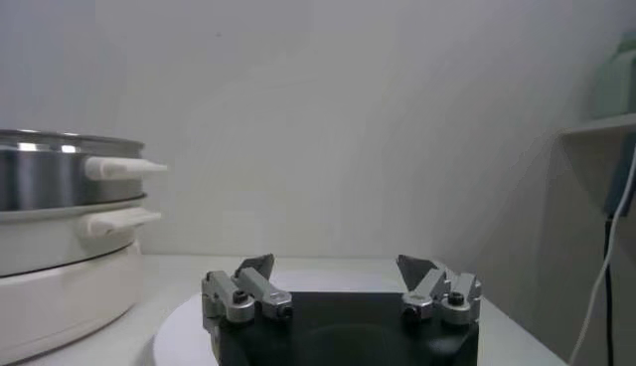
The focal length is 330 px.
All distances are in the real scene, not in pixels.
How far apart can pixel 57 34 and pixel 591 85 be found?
1.129 meters

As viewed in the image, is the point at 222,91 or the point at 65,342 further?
the point at 222,91

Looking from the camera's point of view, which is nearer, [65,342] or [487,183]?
[65,342]

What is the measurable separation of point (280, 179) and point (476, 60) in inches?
18.75

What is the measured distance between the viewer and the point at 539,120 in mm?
679

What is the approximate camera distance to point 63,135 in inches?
12.39

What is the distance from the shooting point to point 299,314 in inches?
5.86

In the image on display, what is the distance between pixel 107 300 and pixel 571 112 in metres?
0.876

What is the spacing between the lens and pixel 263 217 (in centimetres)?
69.9

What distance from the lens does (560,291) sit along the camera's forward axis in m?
0.709

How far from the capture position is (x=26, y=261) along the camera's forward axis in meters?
0.300

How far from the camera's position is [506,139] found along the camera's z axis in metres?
0.682

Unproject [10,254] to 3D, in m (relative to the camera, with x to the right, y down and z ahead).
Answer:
(-0.281, 0.063, 0.292)

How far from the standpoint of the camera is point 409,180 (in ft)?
2.263

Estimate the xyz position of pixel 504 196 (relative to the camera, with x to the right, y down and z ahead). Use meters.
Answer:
(0.391, 0.026, 0.692)

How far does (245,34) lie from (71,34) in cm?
37.3

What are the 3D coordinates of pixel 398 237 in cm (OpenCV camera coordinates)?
(16.6, 11.3, 70.0)

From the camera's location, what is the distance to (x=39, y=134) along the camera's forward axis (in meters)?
0.301

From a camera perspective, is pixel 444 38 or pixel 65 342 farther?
pixel 444 38

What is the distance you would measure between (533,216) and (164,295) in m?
0.729

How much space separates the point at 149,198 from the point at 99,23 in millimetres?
384
